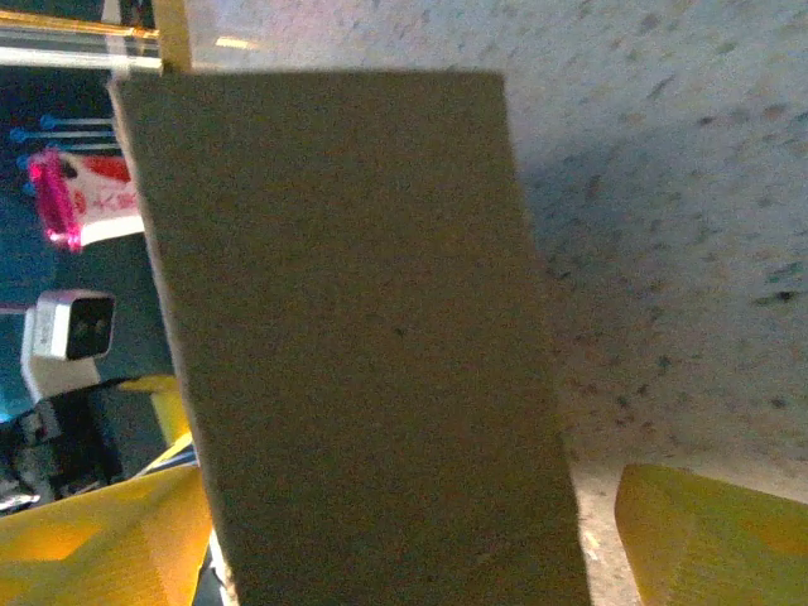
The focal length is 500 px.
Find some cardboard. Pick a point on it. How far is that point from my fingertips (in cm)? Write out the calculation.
Where the fingertips would meet: at (413, 491), depth ≈ 9.3 cm
Cardboard: at (341, 249), depth ≈ 7.1 cm
Forward = object depth - fingertip depth = 7.1 - 9.3 = -2.2 cm
Right of the fingertips ≈ -1.1 cm
Down from the fingertips ≈ -4.3 cm
Total distance = √(forward² + right² + down²) = √((-2.2)² + (-1.1)² + (-4.3)²) = 5.0 cm
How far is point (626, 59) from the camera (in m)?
0.101
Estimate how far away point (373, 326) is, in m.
0.073
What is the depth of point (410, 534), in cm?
7.3
